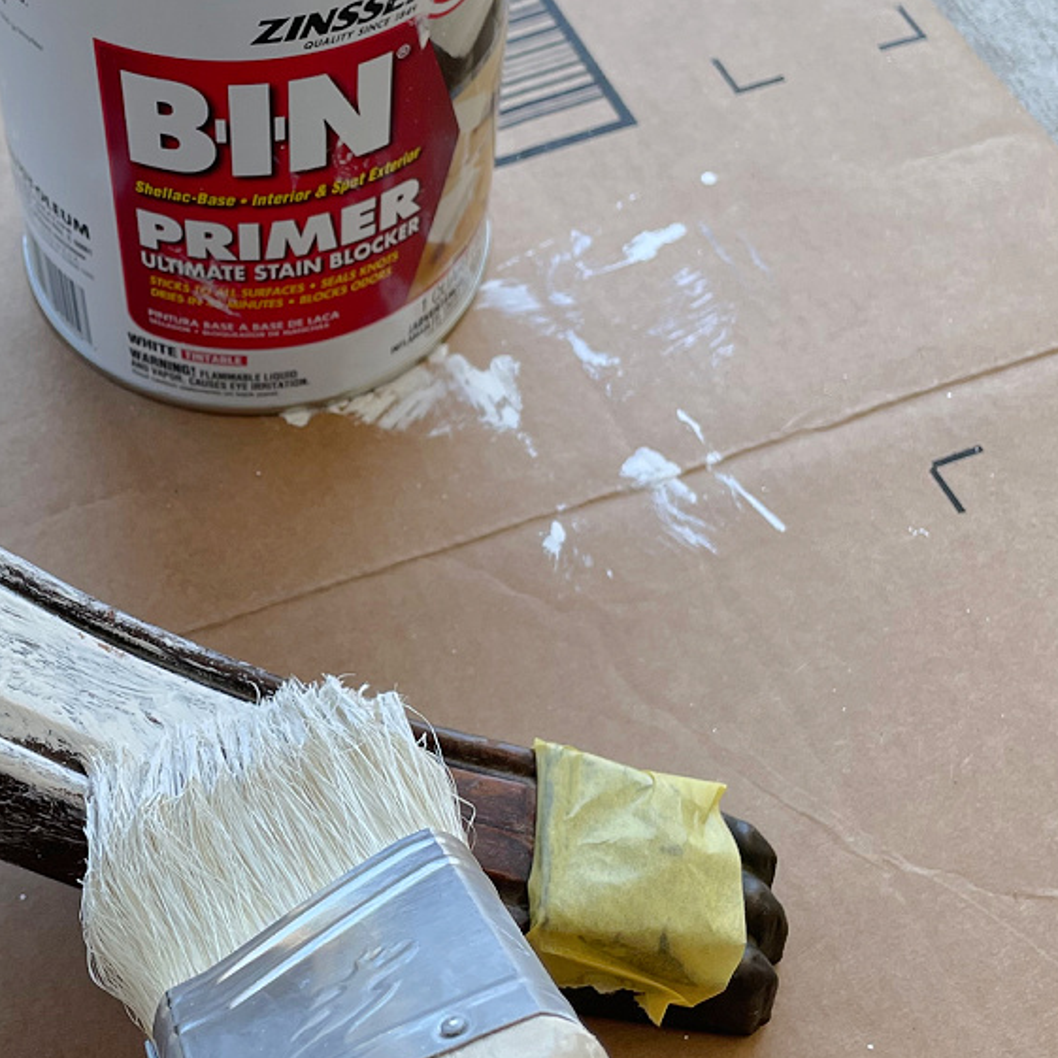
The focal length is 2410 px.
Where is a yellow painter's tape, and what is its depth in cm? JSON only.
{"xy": [632, 881], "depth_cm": 40.5}
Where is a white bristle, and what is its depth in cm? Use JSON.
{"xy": [244, 828], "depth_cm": 36.1}
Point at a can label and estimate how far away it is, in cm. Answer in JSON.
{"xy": [251, 157], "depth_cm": 42.8}
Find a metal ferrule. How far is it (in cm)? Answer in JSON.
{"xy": [338, 1004], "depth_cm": 33.1}
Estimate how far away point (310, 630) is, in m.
0.477
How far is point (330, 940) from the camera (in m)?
0.340
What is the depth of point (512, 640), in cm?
47.1
